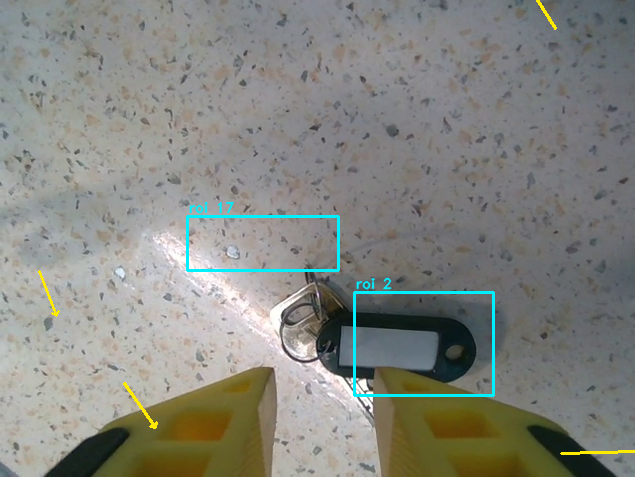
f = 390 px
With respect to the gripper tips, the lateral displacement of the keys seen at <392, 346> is 2.1 centimetres to the right.
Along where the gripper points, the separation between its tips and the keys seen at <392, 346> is 2.7 centimetres.
